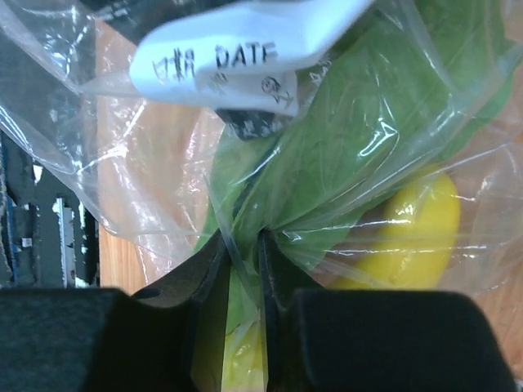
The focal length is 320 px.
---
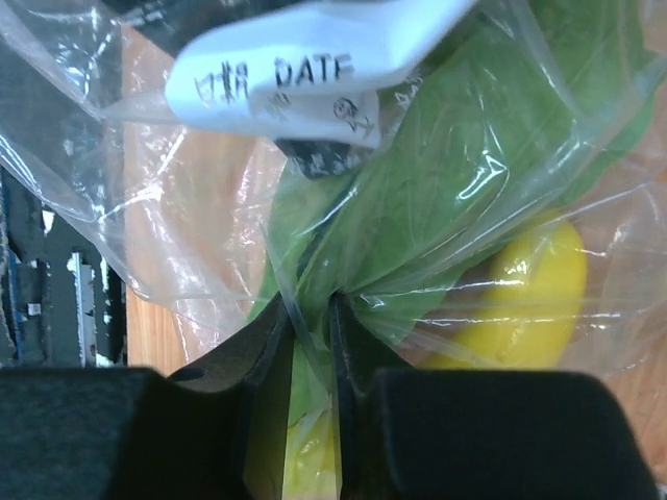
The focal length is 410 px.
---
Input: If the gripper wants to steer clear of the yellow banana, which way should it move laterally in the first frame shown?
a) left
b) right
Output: a) left
